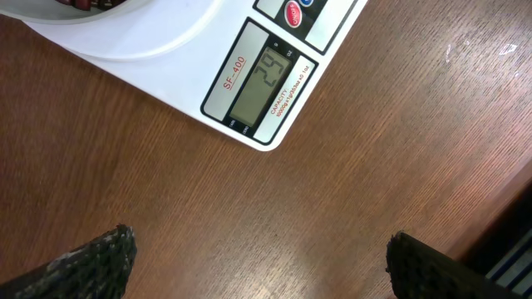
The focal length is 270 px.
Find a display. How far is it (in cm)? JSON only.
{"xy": [272, 66], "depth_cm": 17.9}
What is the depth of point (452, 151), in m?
0.22
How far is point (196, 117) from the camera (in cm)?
18.2
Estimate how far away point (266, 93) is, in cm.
18.4
